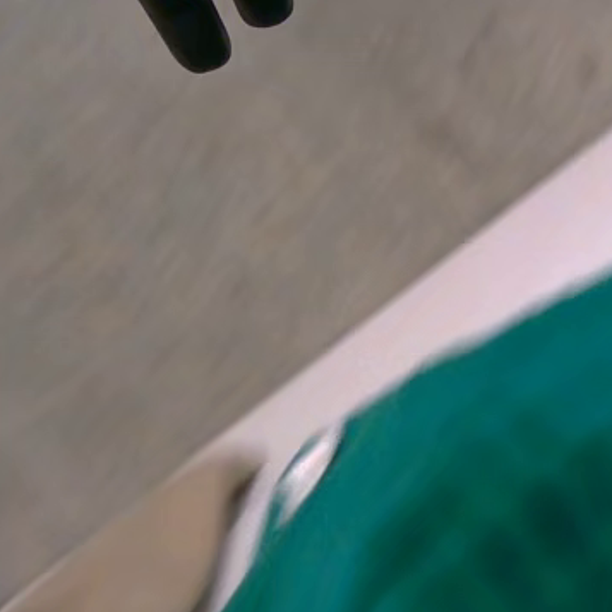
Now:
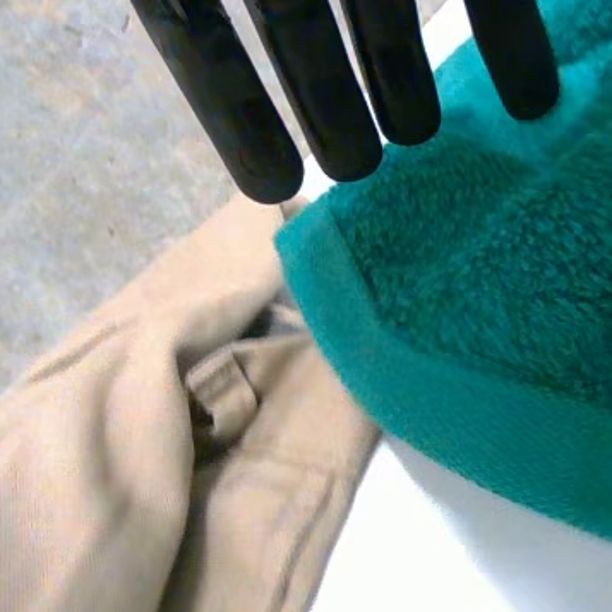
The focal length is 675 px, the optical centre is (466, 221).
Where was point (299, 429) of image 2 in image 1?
out of view
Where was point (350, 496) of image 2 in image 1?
out of view
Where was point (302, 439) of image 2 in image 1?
out of view
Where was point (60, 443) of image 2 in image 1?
out of view
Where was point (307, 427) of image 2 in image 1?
out of view
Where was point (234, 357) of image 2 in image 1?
out of view
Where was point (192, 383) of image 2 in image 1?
out of view
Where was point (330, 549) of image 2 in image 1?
out of view
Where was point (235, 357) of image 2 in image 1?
out of view
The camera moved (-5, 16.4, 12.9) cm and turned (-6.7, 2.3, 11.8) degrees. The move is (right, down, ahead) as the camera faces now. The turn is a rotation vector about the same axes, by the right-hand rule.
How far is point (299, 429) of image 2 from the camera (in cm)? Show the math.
Same point in image 1: out of view, so can't triangulate
Estimated depth ≈ 16.4 cm
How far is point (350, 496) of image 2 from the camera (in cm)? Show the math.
Same point in image 1: out of view, so can't triangulate
Estimated depth ≈ 15.2 cm
